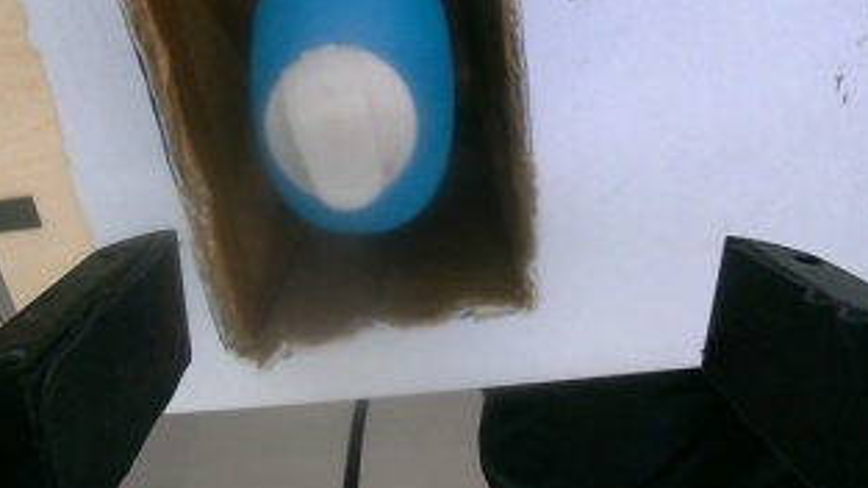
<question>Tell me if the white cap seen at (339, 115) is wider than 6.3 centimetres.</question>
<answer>No</answer>
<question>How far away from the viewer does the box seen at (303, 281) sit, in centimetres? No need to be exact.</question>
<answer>Around 22 centimetres</answer>
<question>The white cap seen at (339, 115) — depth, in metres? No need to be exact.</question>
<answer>Around 0.12 metres</answer>
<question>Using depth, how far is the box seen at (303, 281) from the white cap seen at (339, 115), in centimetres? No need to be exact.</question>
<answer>Around 11 centimetres</answer>
